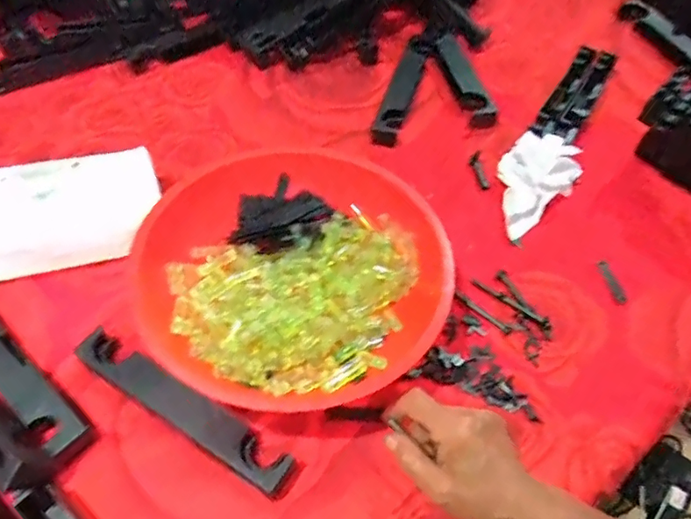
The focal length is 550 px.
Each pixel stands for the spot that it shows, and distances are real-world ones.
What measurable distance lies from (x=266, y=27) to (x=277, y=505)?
60.6 cm

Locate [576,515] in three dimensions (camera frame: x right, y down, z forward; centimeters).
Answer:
(15.2, 16.8, 36.1)

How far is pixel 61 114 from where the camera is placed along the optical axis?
2.104ft

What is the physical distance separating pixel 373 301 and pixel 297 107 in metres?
0.33

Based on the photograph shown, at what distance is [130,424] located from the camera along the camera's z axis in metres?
0.41

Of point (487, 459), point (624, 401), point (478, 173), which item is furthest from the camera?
point (478, 173)

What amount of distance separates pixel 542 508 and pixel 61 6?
0.78 meters

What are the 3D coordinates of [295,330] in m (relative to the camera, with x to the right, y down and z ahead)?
(-0.040, 0.057, 0.434)

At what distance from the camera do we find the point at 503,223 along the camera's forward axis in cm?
55.4

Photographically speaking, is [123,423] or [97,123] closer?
[123,423]

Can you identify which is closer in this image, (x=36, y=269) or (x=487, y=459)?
(x=487, y=459)

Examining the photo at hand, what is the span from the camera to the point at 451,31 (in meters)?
0.73

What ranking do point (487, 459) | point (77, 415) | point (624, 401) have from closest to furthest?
point (487, 459)
point (77, 415)
point (624, 401)

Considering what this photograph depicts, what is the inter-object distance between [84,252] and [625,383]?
1.568ft

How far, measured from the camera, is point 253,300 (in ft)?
1.53

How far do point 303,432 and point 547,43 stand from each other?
33.40 inches

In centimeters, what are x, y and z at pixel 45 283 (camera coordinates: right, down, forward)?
(-26.5, 2.1, 48.3)

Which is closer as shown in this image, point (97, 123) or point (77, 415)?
point (77, 415)

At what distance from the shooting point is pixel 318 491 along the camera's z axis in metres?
0.40

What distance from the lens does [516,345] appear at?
1.576 feet

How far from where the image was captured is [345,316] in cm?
45.8

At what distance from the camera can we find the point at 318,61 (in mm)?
731

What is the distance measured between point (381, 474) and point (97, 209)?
12.90 inches
